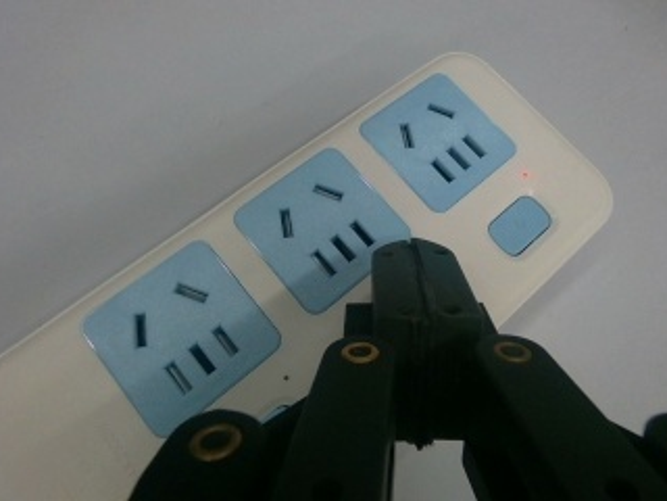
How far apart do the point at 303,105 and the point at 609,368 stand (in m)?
0.13

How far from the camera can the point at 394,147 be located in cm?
12.4

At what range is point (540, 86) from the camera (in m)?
0.17

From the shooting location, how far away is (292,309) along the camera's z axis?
10.9cm

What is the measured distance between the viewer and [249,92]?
6.40 inches

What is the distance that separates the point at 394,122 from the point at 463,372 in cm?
7.6

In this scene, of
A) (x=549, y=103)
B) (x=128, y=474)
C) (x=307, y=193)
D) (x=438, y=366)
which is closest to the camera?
(x=438, y=366)

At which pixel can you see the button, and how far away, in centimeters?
(520, 226), 11.8 centimeters

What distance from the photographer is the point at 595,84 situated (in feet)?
0.55

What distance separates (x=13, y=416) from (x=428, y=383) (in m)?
0.09

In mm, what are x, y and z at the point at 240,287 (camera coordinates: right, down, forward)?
(-22, 9, 110)

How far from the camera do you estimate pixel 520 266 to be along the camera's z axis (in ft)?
0.38

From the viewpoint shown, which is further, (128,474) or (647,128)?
(647,128)

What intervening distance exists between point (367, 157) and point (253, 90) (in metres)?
0.06

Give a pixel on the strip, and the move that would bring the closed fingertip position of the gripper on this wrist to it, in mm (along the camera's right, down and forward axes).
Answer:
(186,314), offset (-53, 8, -3)

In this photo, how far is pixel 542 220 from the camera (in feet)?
0.39

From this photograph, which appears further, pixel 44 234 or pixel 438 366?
pixel 44 234

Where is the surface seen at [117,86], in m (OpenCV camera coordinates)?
(-0.075, -0.057, 0.162)

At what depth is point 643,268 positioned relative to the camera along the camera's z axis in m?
0.15
